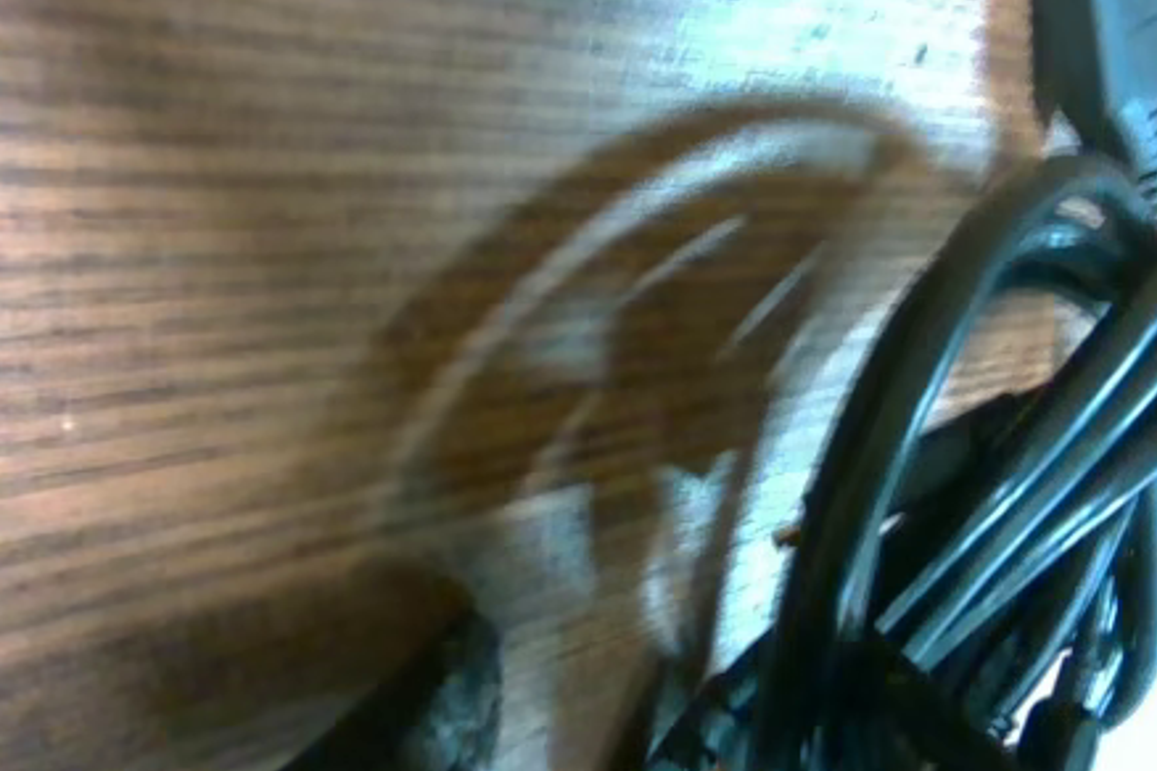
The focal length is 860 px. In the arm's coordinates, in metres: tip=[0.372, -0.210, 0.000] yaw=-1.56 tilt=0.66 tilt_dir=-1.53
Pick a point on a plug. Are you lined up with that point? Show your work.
Plug: at (1110, 11)
Where the gripper would land if lowered straight down: (666, 661)
Error right in the image ≈ 0.073 m
Error up in the image ≈ 0.065 m
Image right, in the arm's axes = (cos(yaw), sin(yaw)) = (cos(-1.56), sin(-1.56)) = (0.011, -1.000)
Image up, in the arm's axes = (-sin(yaw), cos(yaw)) = (1.000, 0.011)
Move = error right × image right + error up × image up = 0.073 × (0.011, -1.000) + 0.065 × (1.000, 0.011) = (0.066, -0.072) m
Goal = tip + move = (0.372, -0.210) + (0.066, -0.072) = (0.438, -0.282) m
Length of the move = √(0.066² + (-0.072)²) = 0.098 m
Lined up (within 0.02 m)? 0.098 ≥ 0.02, so no
